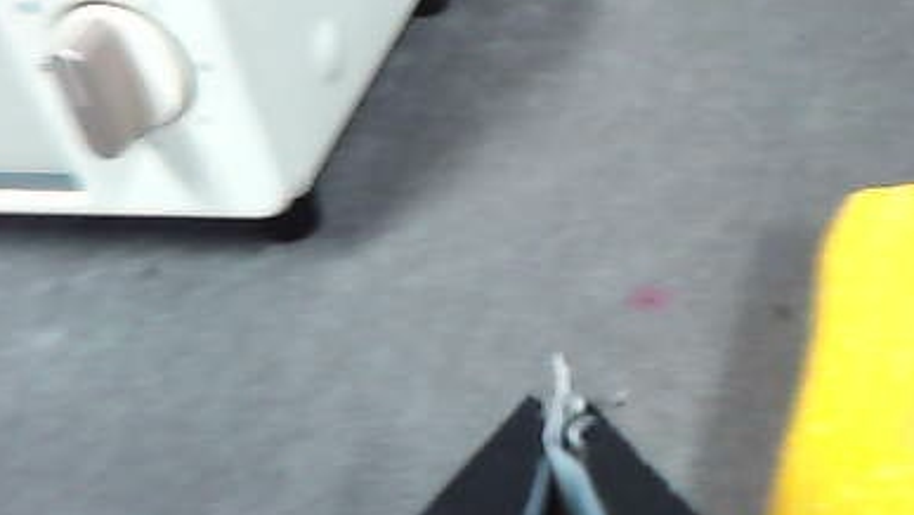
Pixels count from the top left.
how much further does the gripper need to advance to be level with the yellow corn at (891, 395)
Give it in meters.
0.077 meters
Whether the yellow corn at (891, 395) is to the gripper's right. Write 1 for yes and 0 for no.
1
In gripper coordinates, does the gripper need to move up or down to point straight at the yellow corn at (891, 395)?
down
